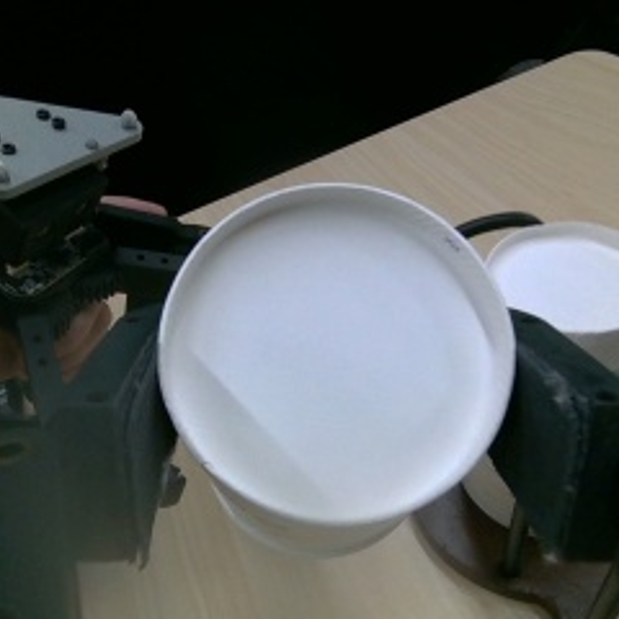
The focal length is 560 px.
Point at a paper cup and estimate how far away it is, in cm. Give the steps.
Location: (336, 334)
Edge pixels: (190, 449), (480, 266)
Size in pixels = √((480 - 190)² + (449 - 266)²) = 343 px
Actual size ≈ 5.1 cm
Depth = focal length × actual size / size in pixels = 560 × 5.1 / 343 = 8.3 cm
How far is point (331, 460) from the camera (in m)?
0.080
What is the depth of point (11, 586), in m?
0.050
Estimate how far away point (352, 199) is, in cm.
8.9
